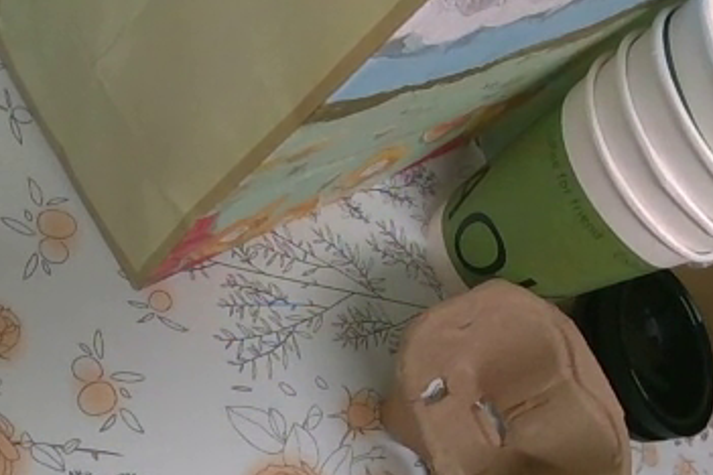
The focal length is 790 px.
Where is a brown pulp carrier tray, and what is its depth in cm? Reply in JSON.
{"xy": [504, 402], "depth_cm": 34.4}
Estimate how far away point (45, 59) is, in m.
0.255
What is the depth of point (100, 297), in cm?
26.8
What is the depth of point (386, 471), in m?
0.310
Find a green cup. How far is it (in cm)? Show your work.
Location: (523, 224)
Opposite edges: (489, 165), (570, 294)
Size in pixels = √((570 − 489)² + (294 − 165)²) = 152 px
Actual size ≈ 6.3 cm
Depth = focal length × actual size / size in pixels = 790 × 6.3 / 152 = 32.7 cm
